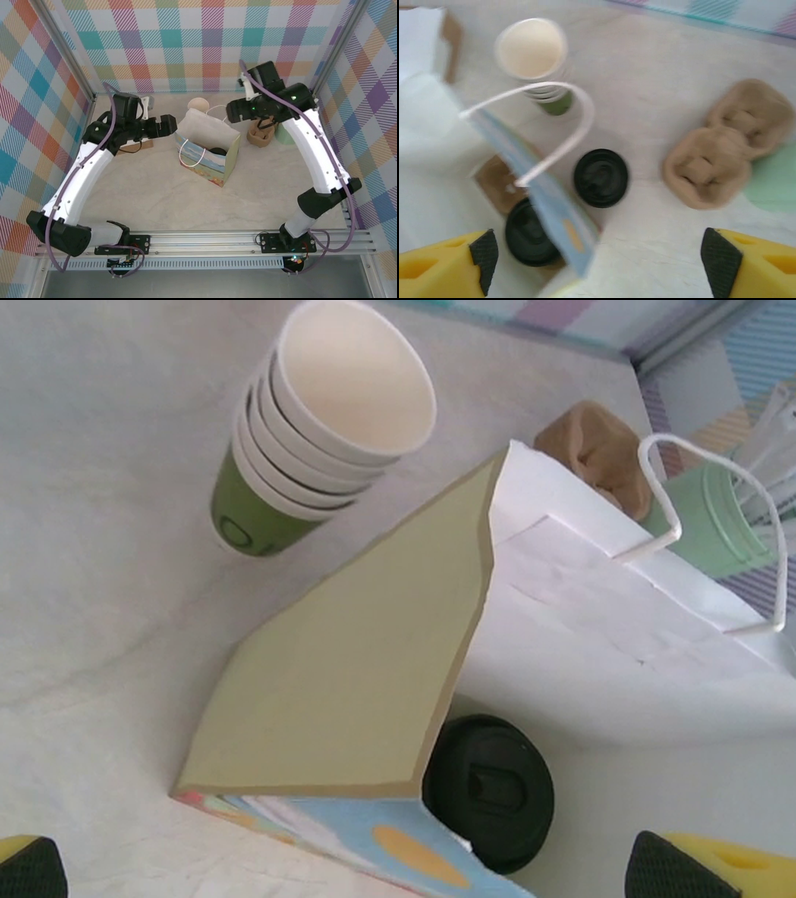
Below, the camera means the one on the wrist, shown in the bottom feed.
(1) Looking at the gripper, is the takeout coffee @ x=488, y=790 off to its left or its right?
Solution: right
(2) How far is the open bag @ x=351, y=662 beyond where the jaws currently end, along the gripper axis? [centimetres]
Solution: 10.7 cm
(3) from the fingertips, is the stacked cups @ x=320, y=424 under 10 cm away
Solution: no
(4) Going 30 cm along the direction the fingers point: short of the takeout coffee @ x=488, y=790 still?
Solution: no
